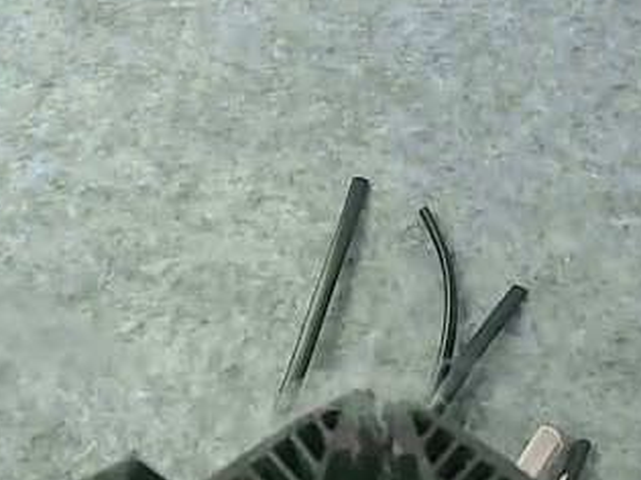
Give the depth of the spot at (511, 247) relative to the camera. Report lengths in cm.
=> 27.5cm
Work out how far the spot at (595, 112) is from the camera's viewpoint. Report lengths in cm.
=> 29.3cm
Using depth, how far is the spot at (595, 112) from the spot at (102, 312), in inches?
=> 6.7in
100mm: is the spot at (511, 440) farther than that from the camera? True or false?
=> True
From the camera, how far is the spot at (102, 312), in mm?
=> 302mm
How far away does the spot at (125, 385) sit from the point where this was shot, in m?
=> 0.286m
